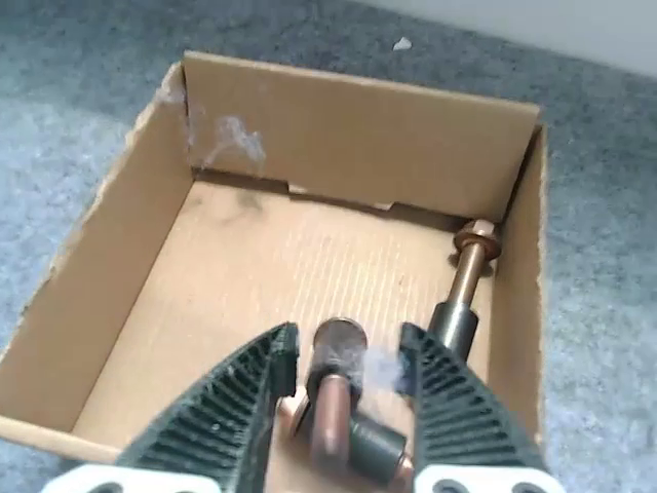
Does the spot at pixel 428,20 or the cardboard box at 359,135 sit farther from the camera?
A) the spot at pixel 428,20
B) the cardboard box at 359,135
A
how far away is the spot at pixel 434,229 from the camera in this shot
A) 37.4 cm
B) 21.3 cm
B
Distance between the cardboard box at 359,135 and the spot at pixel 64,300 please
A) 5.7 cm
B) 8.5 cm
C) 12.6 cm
C
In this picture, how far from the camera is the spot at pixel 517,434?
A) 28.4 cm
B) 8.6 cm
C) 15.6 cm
B
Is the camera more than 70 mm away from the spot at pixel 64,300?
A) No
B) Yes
B
